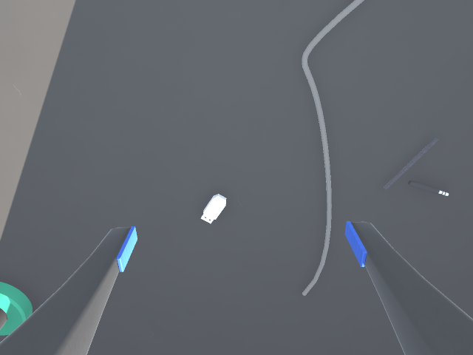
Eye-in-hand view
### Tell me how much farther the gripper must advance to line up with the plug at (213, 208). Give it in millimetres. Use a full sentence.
In the pointing direction, the distance still to close between the jaws and the plug at (213, 208) is 258 millimeters.

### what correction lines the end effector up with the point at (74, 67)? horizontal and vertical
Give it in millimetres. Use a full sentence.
The planar move that aligns the end effector with the point at (74, 67) is 163 millimeters to the left and 9 millimeters up.

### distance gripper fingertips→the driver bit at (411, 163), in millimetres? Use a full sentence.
The gap from the gripper tips to the driver bit at (411, 163) is around 332 millimeters.

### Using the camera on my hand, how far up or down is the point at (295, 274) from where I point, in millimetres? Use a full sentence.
Measured in the wrist cam image, the point at (295, 274)'s vertical distance from the end effector's aim line is 256 millimeters down.

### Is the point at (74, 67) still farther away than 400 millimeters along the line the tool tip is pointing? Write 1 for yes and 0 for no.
0

